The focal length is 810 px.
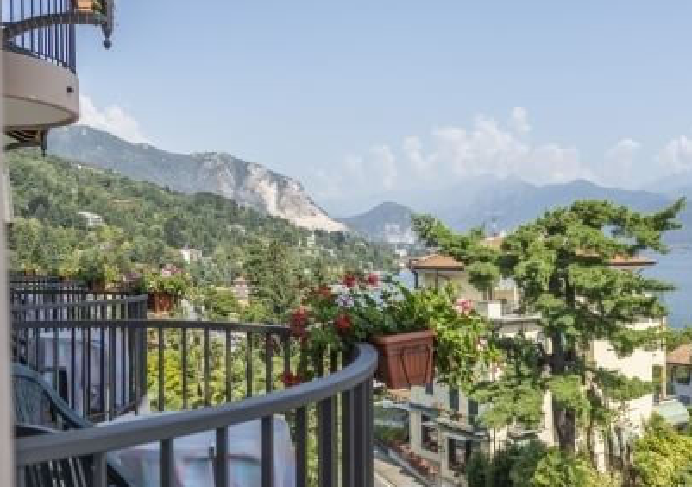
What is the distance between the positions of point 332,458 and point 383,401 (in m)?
33.0

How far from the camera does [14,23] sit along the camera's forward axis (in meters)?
6.03

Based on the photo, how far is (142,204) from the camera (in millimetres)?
79443

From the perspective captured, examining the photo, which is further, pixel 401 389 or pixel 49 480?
pixel 401 389

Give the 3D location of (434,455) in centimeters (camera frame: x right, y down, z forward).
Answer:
(298, 714, 2700)

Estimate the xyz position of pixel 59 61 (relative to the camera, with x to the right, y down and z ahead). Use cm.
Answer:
(-223, -142, 662)

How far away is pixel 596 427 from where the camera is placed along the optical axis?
959 inches

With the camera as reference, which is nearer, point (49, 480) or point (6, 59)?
point (49, 480)

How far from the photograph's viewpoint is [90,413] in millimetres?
4978

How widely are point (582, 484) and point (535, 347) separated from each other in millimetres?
3689

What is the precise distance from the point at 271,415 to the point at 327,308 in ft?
5.21

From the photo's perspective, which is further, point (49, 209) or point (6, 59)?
point (49, 209)

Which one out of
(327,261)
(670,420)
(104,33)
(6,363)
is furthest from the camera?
(327,261)

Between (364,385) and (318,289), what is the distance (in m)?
1.33

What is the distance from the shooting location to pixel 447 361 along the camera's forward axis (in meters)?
3.30

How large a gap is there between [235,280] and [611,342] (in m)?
40.4

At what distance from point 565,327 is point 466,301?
16.9 metres

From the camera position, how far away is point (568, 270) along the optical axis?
19.8 metres

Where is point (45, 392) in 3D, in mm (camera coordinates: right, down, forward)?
(-1086, 545, 3025)

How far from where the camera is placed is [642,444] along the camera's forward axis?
24.5m

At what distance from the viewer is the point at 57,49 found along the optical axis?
6.60m

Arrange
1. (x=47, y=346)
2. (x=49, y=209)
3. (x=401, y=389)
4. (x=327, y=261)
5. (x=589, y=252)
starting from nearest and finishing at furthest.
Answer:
(x=401, y=389)
(x=47, y=346)
(x=589, y=252)
(x=49, y=209)
(x=327, y=261)

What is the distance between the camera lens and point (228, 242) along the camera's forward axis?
79.9 m
